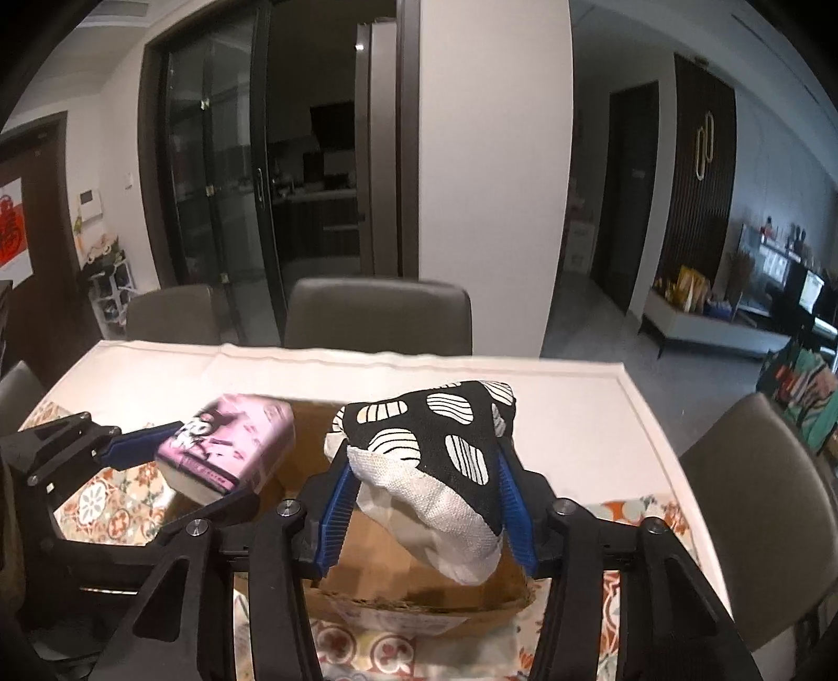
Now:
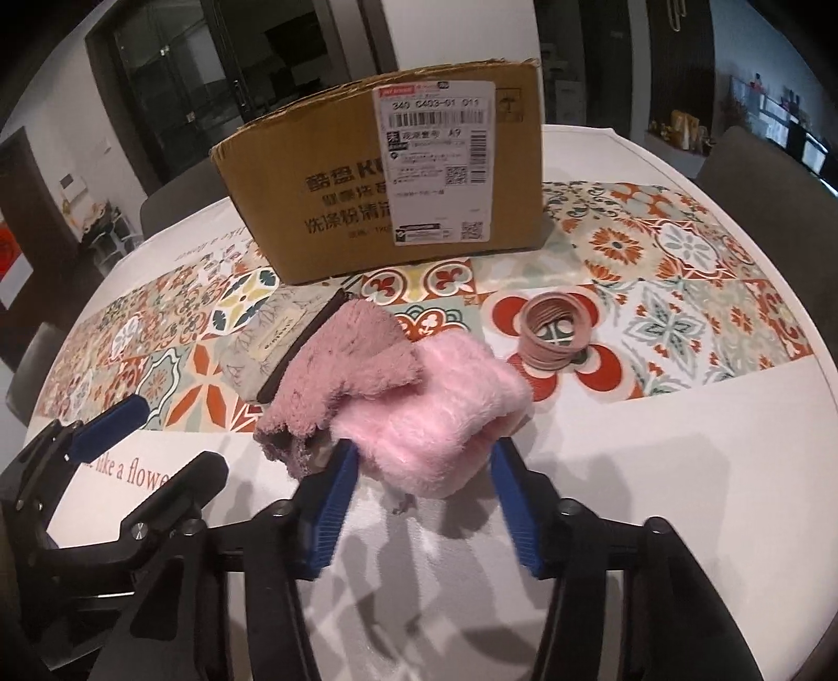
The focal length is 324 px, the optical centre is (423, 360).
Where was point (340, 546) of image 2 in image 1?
out of view
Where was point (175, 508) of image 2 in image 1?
on the gripper
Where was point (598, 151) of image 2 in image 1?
[599, 425]
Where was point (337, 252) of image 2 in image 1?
hidden
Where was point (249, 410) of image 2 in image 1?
out of view
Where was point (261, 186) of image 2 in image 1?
hidden
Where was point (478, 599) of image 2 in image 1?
out of view
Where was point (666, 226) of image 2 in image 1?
hidden
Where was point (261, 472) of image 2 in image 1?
out of view
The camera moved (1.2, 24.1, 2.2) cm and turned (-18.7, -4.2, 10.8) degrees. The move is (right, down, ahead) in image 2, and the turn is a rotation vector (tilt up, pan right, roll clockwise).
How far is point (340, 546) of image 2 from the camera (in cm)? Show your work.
Match in image 1: out of view, so can't triangulate
Depth by eye ≈ 14.1 cm
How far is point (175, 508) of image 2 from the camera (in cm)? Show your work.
Match in image 1: it moves with the camera, so can't triangulate
Depth by eye ≈ 7.6 cm
